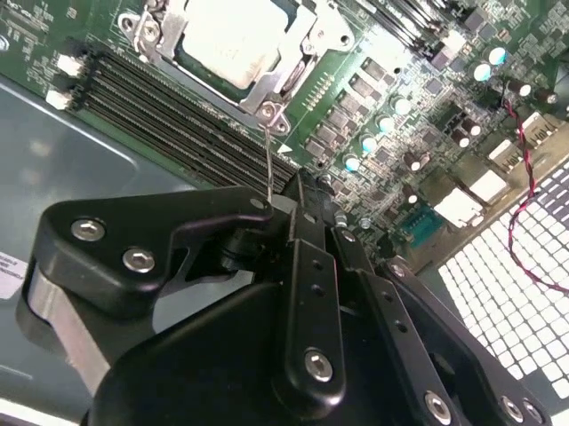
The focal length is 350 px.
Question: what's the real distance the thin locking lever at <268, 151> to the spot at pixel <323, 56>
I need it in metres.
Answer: About 0.059 m.

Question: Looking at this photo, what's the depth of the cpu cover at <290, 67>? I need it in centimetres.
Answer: About 17.9 cm.

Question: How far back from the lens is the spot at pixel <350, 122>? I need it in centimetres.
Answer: About 19.8 cm.

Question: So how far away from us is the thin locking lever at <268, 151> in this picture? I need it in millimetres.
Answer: About 205 mm.

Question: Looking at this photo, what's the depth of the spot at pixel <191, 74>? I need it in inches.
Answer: About 7.3 in.

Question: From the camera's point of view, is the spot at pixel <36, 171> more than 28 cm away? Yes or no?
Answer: No.

